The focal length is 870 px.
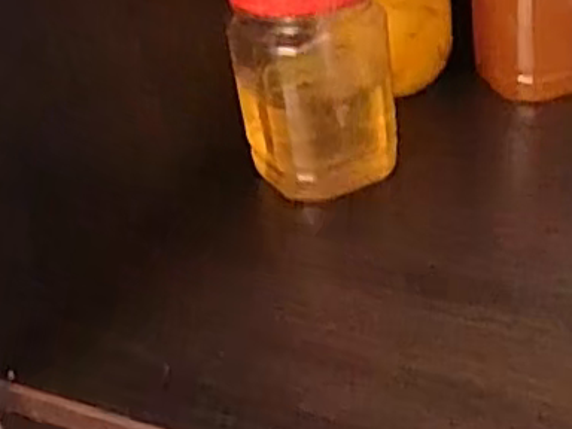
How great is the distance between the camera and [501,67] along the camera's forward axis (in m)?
0.514

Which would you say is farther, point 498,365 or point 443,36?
point 443,36

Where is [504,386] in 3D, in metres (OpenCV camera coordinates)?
(0.080, 0.063, 0.310)

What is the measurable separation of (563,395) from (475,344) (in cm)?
4.3

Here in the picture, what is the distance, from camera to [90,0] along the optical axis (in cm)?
40.2

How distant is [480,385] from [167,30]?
0.769 feet

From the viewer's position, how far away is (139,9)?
0.424 meters

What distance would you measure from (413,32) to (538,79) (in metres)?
0.078

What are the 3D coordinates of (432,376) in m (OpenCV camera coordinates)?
(0.056, 0.061, 0.322)

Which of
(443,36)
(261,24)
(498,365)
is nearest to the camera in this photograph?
(498,365)

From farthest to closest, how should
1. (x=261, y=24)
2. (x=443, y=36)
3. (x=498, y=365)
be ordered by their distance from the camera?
1. (x=443, y=36)
2. (x=261, y=24)
3. (x=498, y=365)

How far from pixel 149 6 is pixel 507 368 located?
9.47 inches

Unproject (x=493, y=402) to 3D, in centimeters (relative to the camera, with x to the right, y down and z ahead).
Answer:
(7.5, 6.8, 30.5)

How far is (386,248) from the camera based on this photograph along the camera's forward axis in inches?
18.99

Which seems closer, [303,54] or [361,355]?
[361,355]

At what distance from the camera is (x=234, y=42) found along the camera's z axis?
1.420 feet

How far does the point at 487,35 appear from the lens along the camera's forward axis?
0.512 metres

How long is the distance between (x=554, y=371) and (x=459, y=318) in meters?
0.049

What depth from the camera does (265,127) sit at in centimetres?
44.2

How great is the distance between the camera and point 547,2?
18.97 inches

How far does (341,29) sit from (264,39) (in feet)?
0.120

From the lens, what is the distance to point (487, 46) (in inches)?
20.27
